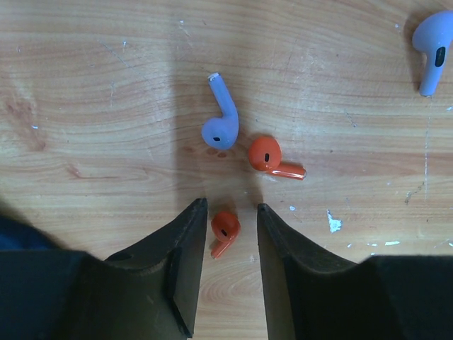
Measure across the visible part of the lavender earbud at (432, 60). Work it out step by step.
Actual span ≈ 3.2 cm
Edges: (432, 15), (432, 95)
Span in pixels = 95 - 15 = 80 px
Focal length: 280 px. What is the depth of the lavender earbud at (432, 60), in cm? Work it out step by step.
Distance = focal length × actual span / span in pixels = 280 × 3.2 / 80 = 11.2 cm
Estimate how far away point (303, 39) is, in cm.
11.4
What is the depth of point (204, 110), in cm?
12.7
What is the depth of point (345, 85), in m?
0.123
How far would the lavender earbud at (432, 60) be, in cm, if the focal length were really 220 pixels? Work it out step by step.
Distance = focal length × actual span / span in pixels = 220 × 3.2 / 80 = 8.8 cm
